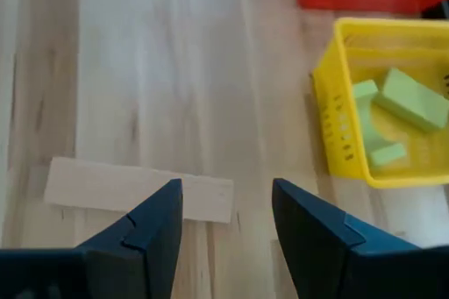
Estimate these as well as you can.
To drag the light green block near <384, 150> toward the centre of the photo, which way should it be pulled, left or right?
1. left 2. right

1

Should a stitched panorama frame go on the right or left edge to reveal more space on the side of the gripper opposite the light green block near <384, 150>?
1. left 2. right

1

